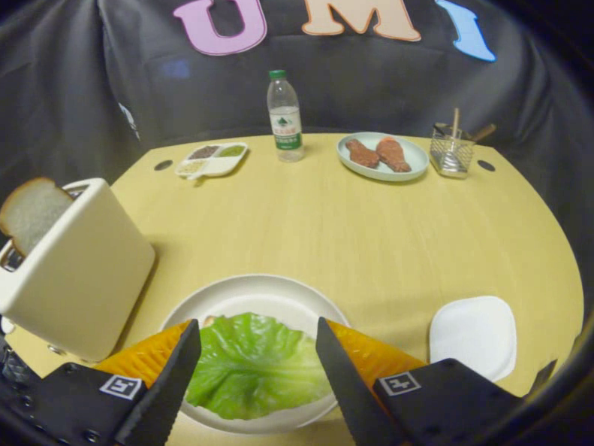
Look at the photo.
(1) Point to a plate, then give the depth in m.
Solution: (257, 292), 0.27 meters
(2) 0.3 meters — is pixel (274, 104) closer than that to the camera? Yes or no?
Solution: no
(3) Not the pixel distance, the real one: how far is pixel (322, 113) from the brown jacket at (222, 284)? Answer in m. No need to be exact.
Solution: no brown jacket visible
(4) Give the pixel coordinates of the toaster.
Solution: (77, 272)
